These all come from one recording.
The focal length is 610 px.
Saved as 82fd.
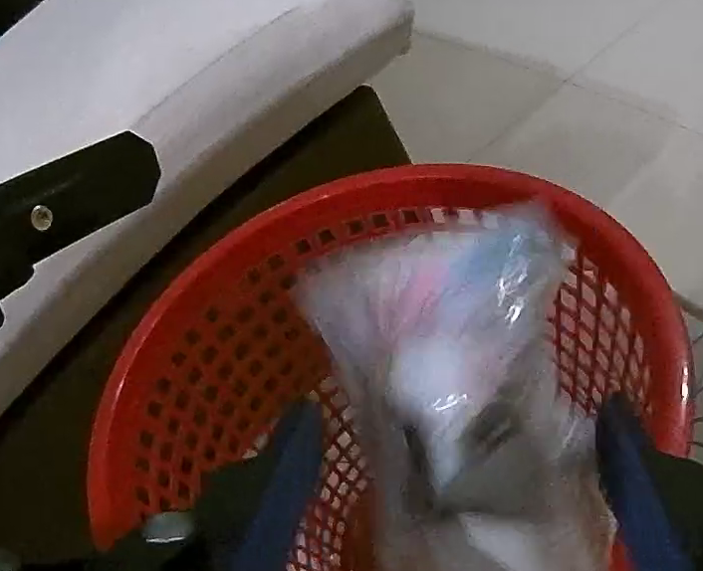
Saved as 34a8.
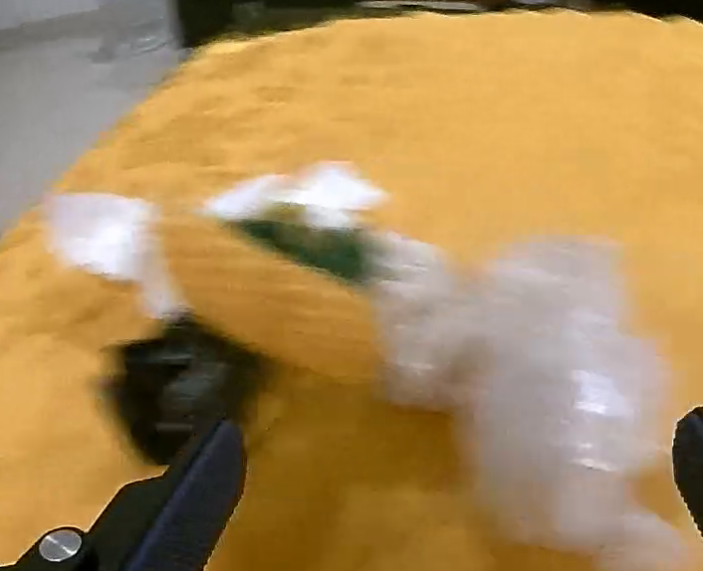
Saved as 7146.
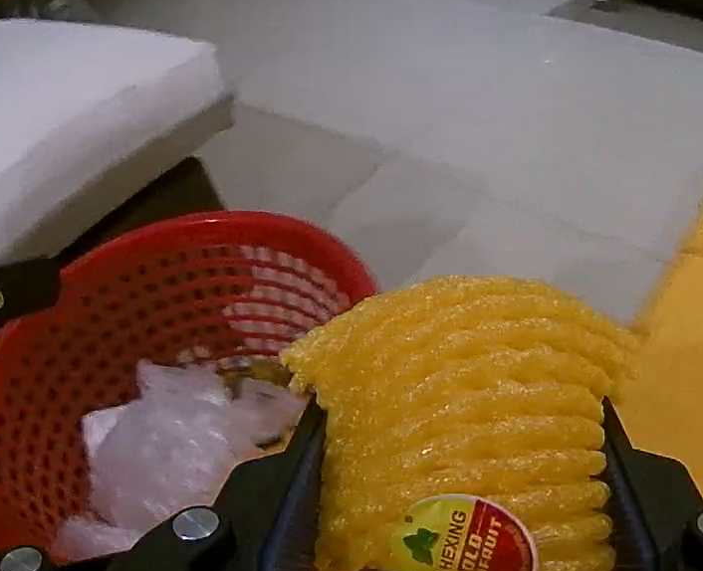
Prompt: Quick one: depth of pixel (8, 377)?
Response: Looks like 28.2 centimeters.

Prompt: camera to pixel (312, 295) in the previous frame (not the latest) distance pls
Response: Its depth is about 17.3 centimeters.

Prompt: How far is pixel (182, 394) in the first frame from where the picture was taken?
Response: 26.1 centimeters from the camera.

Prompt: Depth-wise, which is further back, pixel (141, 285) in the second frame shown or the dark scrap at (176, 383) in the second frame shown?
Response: Probably pixel (141, 285) in the second frame shown.

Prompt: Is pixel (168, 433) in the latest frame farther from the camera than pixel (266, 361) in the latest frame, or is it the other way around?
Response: Probably pixel (266, 361) in the latest frame.

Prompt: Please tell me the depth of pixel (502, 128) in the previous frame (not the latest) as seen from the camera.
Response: Around 38.2 centimeters.

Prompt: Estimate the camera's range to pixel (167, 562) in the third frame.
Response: Approximately 7.3 centimeters.

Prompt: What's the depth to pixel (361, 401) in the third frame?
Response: Estimated at 10.7 centimeters.

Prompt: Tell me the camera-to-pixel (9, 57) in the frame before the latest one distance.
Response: 211.7 centimeters or so.

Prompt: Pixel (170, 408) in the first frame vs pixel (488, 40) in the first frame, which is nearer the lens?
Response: pixel (170, 408) in the first frame

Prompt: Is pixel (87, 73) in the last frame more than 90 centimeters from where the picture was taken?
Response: nope

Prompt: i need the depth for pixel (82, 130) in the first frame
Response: Close to 39.1 centimeters.

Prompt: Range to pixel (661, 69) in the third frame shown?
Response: 106.5 centimeters.

